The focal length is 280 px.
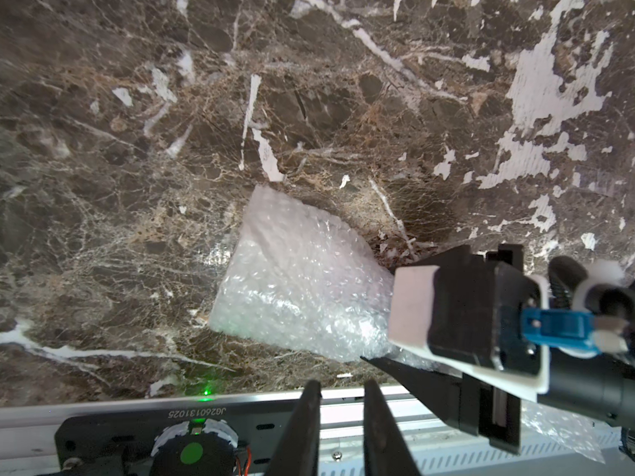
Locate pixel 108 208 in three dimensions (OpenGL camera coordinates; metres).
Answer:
(-0.131, 0.018, -0.191)

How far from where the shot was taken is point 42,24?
0.520 feet

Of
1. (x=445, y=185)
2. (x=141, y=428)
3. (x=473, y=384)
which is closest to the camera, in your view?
(x=473, y=384)

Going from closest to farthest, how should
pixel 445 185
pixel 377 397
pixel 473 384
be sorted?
pixel 377 397 < pixel 473 384 < pixel 445 185

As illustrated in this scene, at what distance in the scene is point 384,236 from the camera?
0.731ft

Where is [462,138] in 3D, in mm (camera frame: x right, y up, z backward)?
(111, 71, -205)

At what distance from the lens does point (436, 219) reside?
22.4cm

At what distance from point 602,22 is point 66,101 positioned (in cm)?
36.2

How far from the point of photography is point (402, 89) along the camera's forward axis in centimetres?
18.9

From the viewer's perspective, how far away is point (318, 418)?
0.264 ft

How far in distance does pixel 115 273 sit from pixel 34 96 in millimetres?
104

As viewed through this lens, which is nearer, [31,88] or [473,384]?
[473,384]

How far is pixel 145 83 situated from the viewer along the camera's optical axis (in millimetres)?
172

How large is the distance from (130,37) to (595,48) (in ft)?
1.046

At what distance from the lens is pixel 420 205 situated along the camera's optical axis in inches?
8.60

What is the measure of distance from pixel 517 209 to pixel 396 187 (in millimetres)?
118

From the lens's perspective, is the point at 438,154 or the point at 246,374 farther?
the point at 246,374

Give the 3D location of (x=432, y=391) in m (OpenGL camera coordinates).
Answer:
(0.067, -0.083, -0.158)

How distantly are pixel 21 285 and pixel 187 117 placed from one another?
5.91 inches

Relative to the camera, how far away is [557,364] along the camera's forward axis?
0.130 m

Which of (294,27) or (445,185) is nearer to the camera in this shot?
(294,27)

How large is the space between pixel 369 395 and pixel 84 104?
0.679 feet

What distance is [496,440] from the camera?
13.3cm
